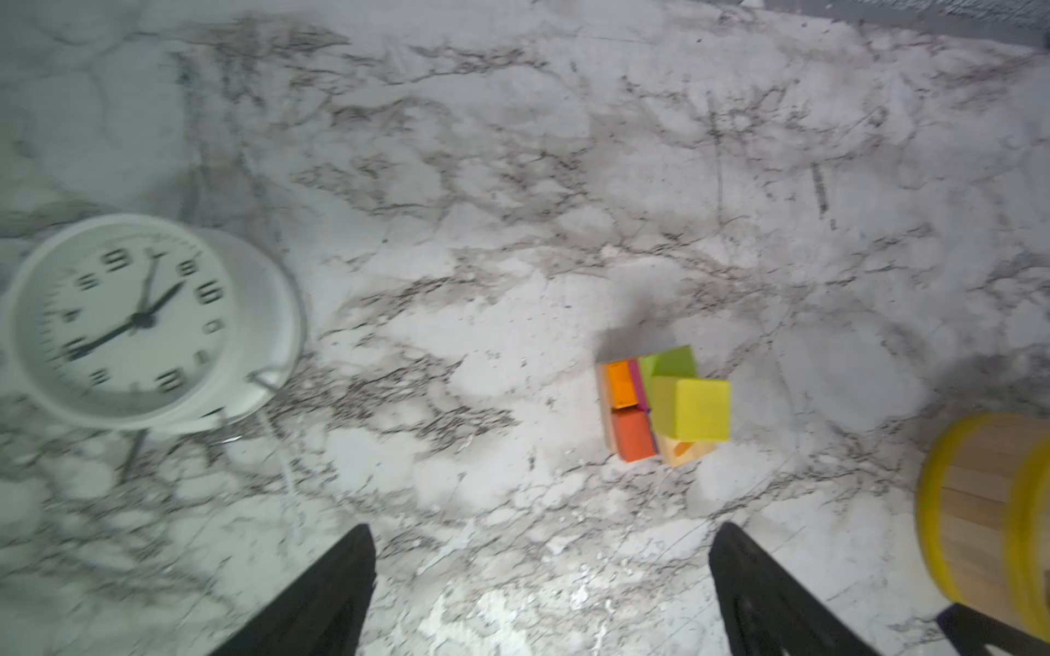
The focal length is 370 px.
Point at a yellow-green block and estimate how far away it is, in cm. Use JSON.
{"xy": [687, 402], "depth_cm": 18.7}
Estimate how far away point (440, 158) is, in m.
0.264
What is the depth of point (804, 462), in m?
0.295
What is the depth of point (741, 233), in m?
0.299
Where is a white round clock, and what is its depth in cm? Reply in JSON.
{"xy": [155, 315], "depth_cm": 19.1}
